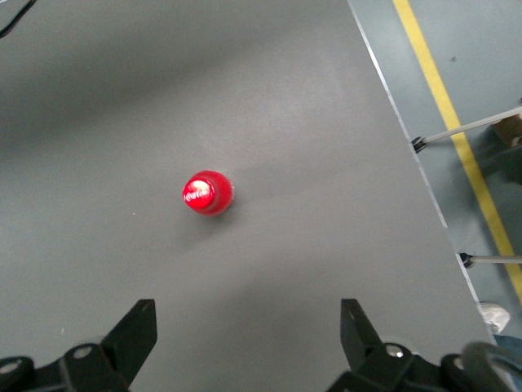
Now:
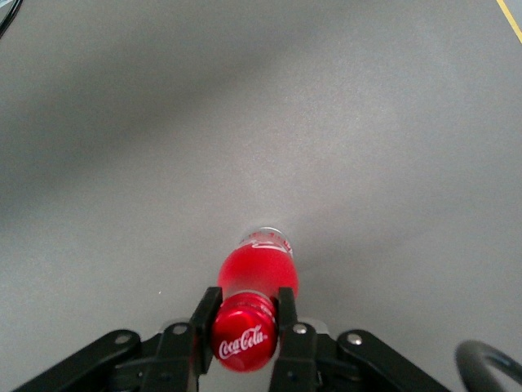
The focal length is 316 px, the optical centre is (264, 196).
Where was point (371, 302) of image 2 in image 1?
[277, 226]
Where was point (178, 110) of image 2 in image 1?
[156, 88]
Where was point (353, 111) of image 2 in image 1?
[274, 101]
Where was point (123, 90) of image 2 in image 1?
[116, 69]
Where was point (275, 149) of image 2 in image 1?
[221, 121]
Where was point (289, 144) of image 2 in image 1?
[231, 118]
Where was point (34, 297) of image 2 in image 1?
[37, 213]
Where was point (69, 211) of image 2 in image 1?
[69, 152]
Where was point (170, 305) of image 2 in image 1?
[141, 223]
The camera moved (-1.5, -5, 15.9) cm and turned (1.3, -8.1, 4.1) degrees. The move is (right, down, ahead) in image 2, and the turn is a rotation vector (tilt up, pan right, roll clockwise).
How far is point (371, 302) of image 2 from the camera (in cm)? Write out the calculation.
In image 1: (277, 226)
Lens distortion: small
Without the rotation = (277, 226) rotated by (-1.3, 8.1, -4.1) degrees = (325, 231)
Parallax in y = 231 - 302 = -71 px
Pixels from centre = 231 - 196 = 35 px
Depth = (focal length · move down - pixels from centre · move ahead) / parallax = (316 · (-5) - 35 · 15.9) / (-71) = (-1580 - 556.5) / (-71) = -2136.5 / (-71) = 30.1 cm
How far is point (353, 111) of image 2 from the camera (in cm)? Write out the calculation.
In image 1: (274, 101)
Lens distortion: small
Without the rotation = (274, 101) rotated by (-1.3, 8.1, -4.1) degrees = (312, 106)
Parallax in x = 312 - 353 = -41 px
Pixels from centre = 312 - 264 = 48 px
Depth = (focal length · move right - pixels from centre · move ahead) / parallax = (316 · (-1.5) - 48 · 15.9) / (-41) = (-474 - 763.2) / (-41) = -1237.2 / (-41) = 30.2 cm
